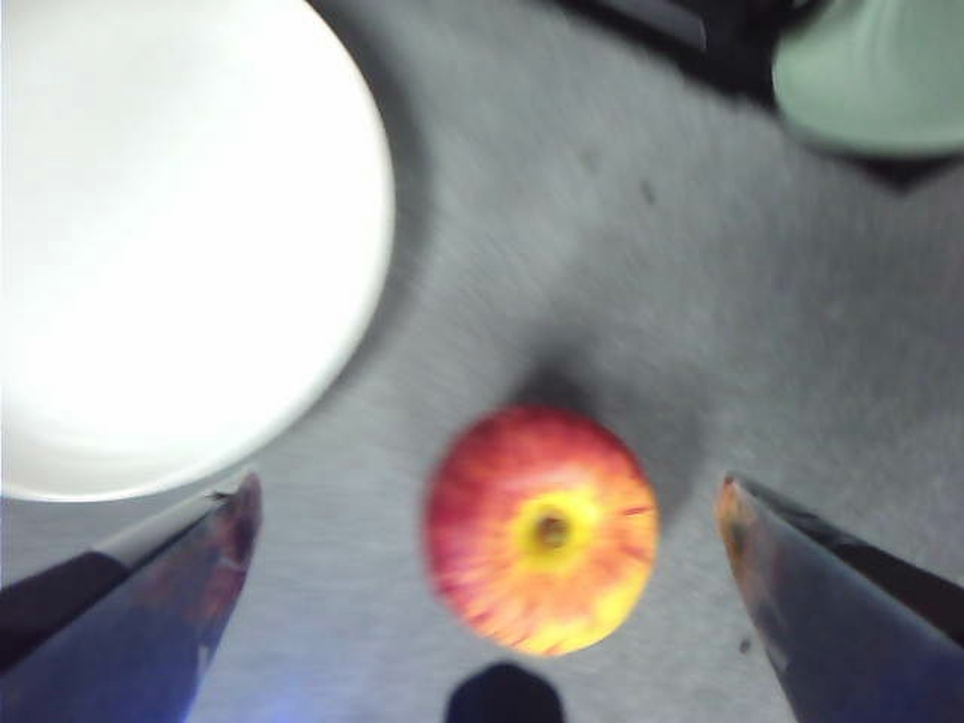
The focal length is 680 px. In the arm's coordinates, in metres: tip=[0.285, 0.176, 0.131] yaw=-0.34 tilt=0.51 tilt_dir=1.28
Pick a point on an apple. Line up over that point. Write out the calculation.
Apple: pixel (544, 520)
Spot straight below the gripper: (496, 481)
Error right in the picture ≈ 0.013 m
Error up in the picture ≈ -0.011 m
Picture right, in the arm's axes = (cos(yaw), sin(yaw)) = (cos(-0.34), sin(-0.34)) = (0.943, -0.333)
Picture up, in the arm's axes = (-sin(yaw), cos(yaw)) = (0.333, 0.943)
Move = error right × picture right + error up × picture up = 0.013 × (0.943, -0.333) + (-0.011) × (0.333, 0.943) = (0.009, -0.015) m
Goal = tip + move = (0.285, 0.176) + (0.009, -0.015) = (0.294, 0.161) m
Distance to move = √(0.009² + (-0.015)²) = 0.017 m
Lined up before moving (within 0.02 m)? 0.017 < 0.02, so yes
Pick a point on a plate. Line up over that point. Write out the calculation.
Plate: pixel (199, 195)
Spot straight below the gripper: (496, 481)
Error right in the picture ≈ -0.112 m
Error up in the picture ≈ 0.100 m
Picture right, in the arm's axes = (cos(yaw), sin(yaw)) = (cos(-0.34), sin(-0.34)) = (0.943, -0.333)
Picture up, in the arm's axes = (-sin(yaw), cos(yaw)) = (0.333, 0.943)
Move = error right × picture right + error up × picture up = -0.112 × (0.943, -0.333) + 0.100 × (0.333, 0.943) = (-0.072, 0.132) m
Goal = tip + move = (0.285, 0.176) + (-0.072, 0.132) = (0.213, 0.308) m
Distance to move = √((-0.072)² + 0.132²) = 0.150 m
Lined up before moving (within 0.02 m)? 0.150 ≥ 0.02, so no
